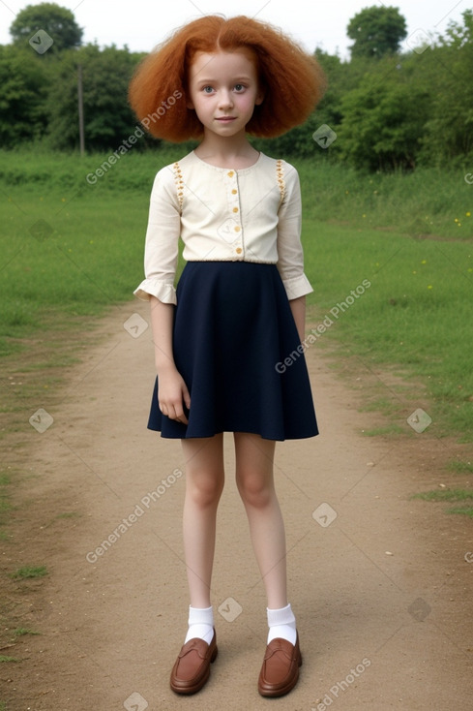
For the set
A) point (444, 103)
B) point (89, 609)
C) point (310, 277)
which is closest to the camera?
point (89, 609)

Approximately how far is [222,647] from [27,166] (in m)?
26.9

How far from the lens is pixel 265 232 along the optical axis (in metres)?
2.74

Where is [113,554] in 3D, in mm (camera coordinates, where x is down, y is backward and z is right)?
(766, -3766, -473)

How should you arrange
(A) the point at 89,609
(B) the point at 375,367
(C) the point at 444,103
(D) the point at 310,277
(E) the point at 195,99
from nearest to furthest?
(E) the point at 195,99 < (A) the point at 89,609 < (B) the point at 375,367 < (D) the point at 310,277 < (C) the point at 444,103

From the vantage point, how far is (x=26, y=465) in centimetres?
493

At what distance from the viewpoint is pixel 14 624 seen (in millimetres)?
3199

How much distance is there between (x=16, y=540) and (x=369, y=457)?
189 cm

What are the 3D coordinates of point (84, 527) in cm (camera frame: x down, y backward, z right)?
(71, -405, -63)

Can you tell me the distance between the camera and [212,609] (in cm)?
310

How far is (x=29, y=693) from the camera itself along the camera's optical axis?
277 centimetres

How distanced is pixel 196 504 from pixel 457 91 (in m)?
19.2

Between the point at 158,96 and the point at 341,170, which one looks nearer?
the point at 158,96

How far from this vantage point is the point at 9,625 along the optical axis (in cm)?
319

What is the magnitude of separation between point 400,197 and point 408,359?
495 inches

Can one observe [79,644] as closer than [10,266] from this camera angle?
Yes

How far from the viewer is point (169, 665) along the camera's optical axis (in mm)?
2902

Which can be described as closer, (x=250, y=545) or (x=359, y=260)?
(x=250, y=545)

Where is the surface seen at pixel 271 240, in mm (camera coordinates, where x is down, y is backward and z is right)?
(-325, -2768, 99)

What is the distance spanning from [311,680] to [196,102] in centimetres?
167

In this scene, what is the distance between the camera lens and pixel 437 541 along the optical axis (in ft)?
12.6

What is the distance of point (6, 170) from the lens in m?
27.8

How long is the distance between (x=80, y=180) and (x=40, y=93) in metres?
10.3
